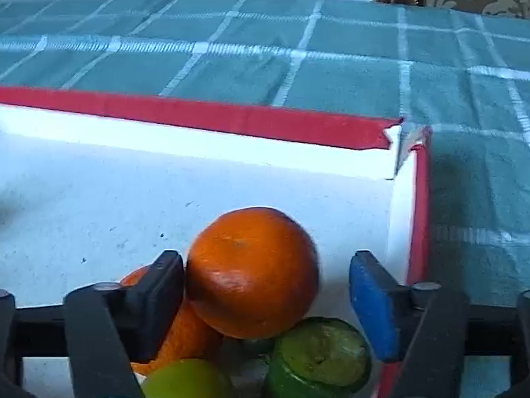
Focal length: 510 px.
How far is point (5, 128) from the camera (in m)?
0.334
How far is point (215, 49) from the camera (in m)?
0.457
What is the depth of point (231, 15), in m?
0.541
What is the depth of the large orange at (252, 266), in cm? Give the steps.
Real span: about 4.2 cm
Opposite edges: (252, 207), (252, 338)
Apparent span = 338 - 207 = 131 px
Depth = focal length * real span / apparent span = 510 * 4.2 / 131 = 16.4 cm
